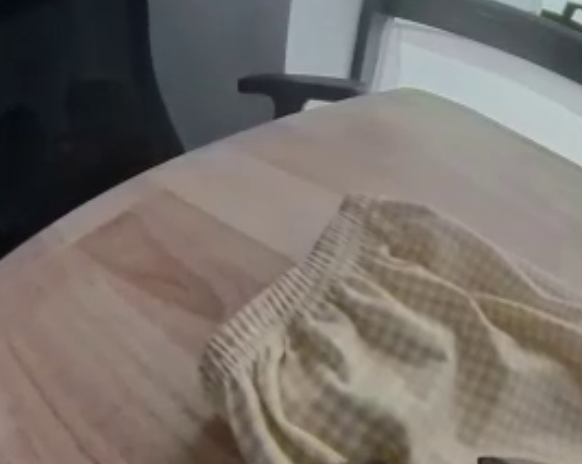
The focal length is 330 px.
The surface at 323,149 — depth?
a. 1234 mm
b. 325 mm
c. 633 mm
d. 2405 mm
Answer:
b.
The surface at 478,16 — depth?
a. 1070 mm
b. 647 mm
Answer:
b.
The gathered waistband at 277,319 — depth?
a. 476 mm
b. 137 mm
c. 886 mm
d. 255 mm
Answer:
b.
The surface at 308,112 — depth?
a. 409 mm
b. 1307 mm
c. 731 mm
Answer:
a.
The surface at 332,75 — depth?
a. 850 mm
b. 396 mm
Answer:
a.
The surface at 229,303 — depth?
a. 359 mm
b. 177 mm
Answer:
b.
